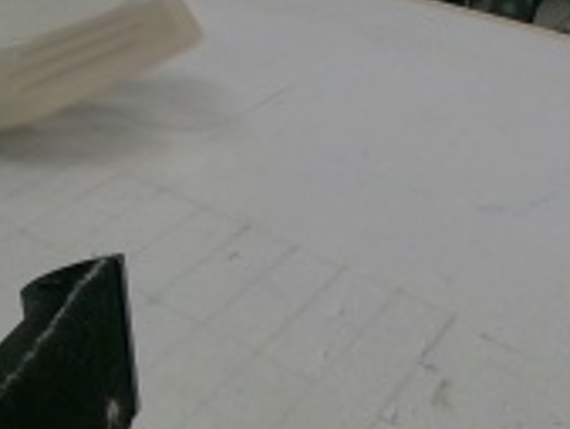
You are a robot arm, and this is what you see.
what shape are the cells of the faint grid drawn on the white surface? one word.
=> rectangular
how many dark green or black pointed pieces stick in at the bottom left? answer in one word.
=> one
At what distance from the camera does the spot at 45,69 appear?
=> 305mm
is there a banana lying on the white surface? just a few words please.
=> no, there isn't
